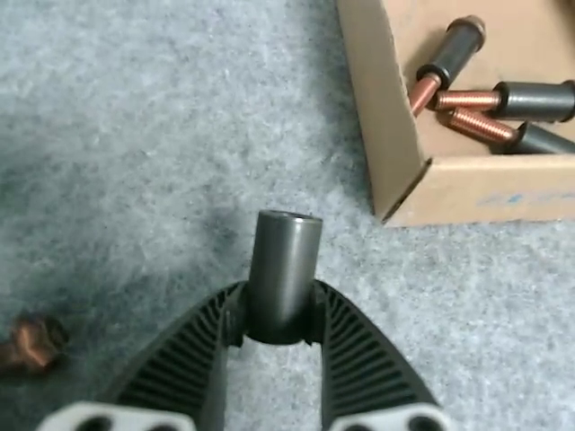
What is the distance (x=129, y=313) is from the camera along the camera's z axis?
0.143 metres

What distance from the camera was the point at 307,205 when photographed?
0.170 m

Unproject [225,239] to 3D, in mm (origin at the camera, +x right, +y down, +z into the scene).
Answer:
(-28, 9, 157)

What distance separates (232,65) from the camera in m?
0.197

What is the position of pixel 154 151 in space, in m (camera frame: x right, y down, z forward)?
(-0.060, -0.027, 0.170)

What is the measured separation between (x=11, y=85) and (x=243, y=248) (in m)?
0.128

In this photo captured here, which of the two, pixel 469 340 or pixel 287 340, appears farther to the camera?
pixel 469 340

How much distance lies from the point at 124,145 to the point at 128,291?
0.063m

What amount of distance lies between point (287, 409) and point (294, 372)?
12mm

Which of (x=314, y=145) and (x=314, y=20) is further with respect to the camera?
(x=314, y=20)

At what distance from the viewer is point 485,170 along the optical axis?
13.3 centimetres

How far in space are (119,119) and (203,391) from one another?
13.3cm

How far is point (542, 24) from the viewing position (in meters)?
0.240

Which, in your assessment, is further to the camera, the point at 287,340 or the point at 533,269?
the point at 533,269

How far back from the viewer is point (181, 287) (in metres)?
0.148

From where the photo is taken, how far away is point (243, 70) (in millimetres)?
197

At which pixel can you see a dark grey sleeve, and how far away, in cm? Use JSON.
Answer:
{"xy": [285, 264], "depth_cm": 11.4}

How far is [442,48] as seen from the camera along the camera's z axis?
7.93 inches
